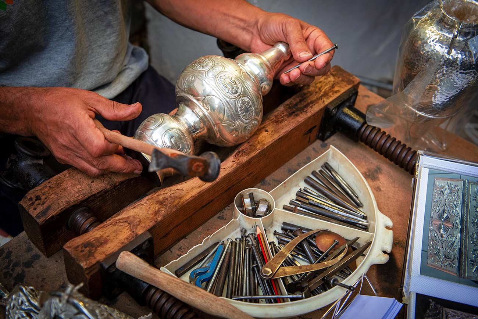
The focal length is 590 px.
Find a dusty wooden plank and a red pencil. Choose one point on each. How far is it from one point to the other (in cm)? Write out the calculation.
Dusty wooden plank: at (211, 196), depth ≈ 86.3 cm
Red pencil: at (266, 256), depth ≈ 83.5 cm
Difference across the image ≈ 11.4 cm
Depth difference = 86.3 − 83.5 = 2.8 cm
Distance = √(difference across the image² + depth difference²) = √(11.4² + 2.8²) = 11.7 cm
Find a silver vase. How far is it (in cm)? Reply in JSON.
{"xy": [216, 100], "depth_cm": 81.5}
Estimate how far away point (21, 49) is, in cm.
90.5
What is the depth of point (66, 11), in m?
0.92
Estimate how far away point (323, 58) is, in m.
0.92
